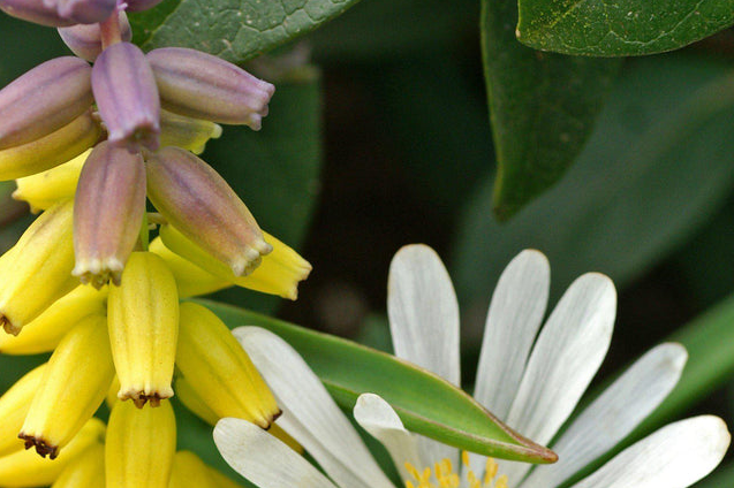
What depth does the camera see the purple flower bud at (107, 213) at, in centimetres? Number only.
9.8
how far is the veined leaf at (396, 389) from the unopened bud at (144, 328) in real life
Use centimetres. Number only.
1.7
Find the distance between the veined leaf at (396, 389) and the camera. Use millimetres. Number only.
108
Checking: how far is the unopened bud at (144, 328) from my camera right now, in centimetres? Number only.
10.1
